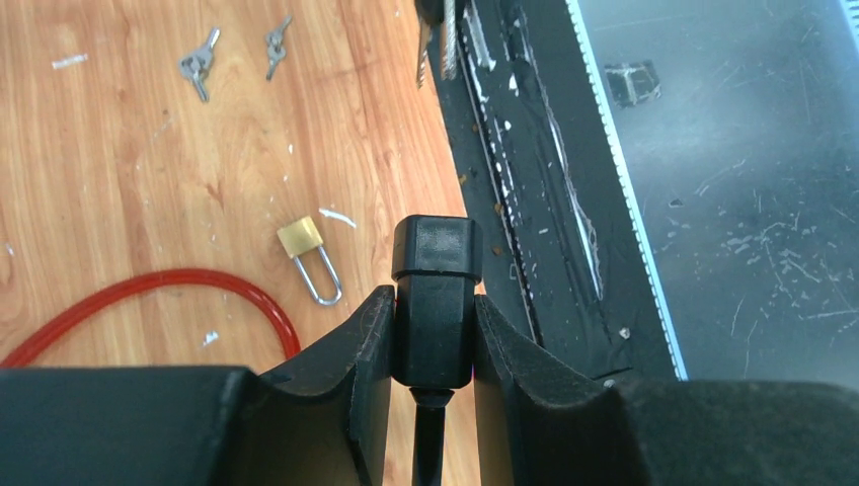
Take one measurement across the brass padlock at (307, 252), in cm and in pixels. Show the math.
True size ≈ 7.4 cm
Endpoints: (292, 222), (333, 304)
Size in pixels = √((333 − 292)² + (304 − 222)²) = 92 px
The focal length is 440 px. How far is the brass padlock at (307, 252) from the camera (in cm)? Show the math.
Distance = focal length × true size ÷ size in pixels = 440 × 7.4 ÷ 92 = 35.4 cm
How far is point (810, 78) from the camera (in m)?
0.481
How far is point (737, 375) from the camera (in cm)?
41.0
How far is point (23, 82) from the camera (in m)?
0.343
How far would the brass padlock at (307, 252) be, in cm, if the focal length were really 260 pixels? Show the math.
Distance = focal length × true size ÷ size in pixels = 260 × 7.4 ÷ 92 = 20.9 cm
